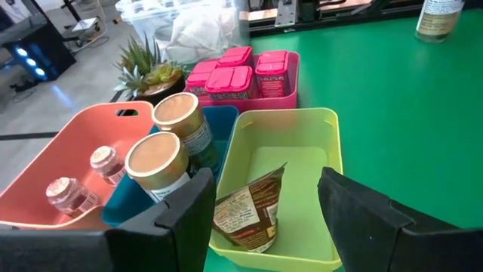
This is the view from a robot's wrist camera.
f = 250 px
**Question:** Work out how much the end effector should move sideways and vertically to point at the crinkled brown sachet at (249, 208). Answer in a sentence.
**Answer:** To line the gripper up with the crinkled brown sachet at (249, 208), it should move 0.2 inches to the left and 3.5 inches down.

**Question:** Depth of the pink boxes at (245, 69) from the viewer? Answer in a sentence.
**Answer:** The estimated depth of the pink boxes at (245, 69) from the camera is 14.5 inches.

**Question:** What's the fingertip-to-target distance if the target is the yellow-green tray at (324, 151)? Answer in a sentence.
**Answer:** Measured at the fingertips, my distance to the yellow-green tray at (324, 151) is 10.7 inches.

**Question:** How far to the left or right of where the gripper is pointing is the salmon tray at (68, 163)? Answer in a sentence.
**Answer:** Taken left-right from the claw, the salmon tray at (68, 163) is located 11.4 inches to the left.

